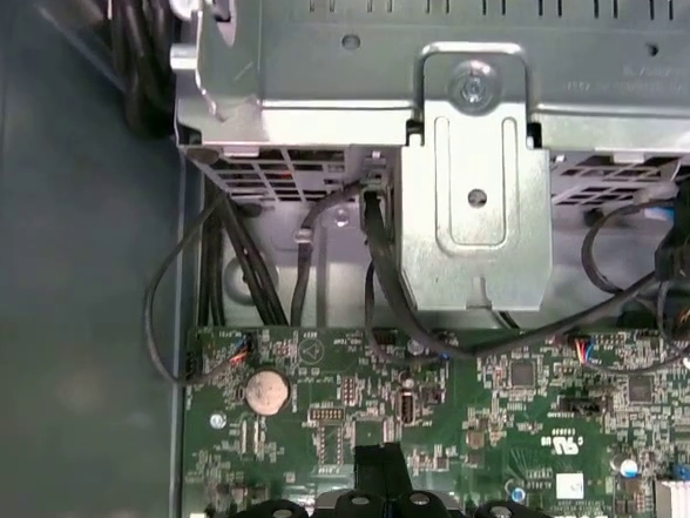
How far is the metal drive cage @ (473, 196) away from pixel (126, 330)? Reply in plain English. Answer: The vector from the metal drive cage @ (473, 196) to pixel (126, 330) has a length of 132 mm.
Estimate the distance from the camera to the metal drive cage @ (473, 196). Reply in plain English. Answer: The depth of the metal drive cage @ (473, 196) is 152 mm.
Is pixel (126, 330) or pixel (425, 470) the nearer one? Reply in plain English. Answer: Between pixel (425, 470) and pixel (126, 330), the nearer to the camera turns out to be pixel (126, 330).
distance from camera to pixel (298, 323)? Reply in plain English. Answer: Judging by eye, pixel (298, 323) is 236 mm from the camera.
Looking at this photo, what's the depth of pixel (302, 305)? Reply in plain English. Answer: The image puts pixel (302, 305) at a depth of 240 mm.
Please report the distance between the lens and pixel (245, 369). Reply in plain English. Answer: The camera is separated from pixel (245, 369) by 224 mm.
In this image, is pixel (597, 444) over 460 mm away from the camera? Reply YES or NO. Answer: NO
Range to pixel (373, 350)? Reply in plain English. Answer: Measured from the camera, pixel (373, 350) is 224 mm away.
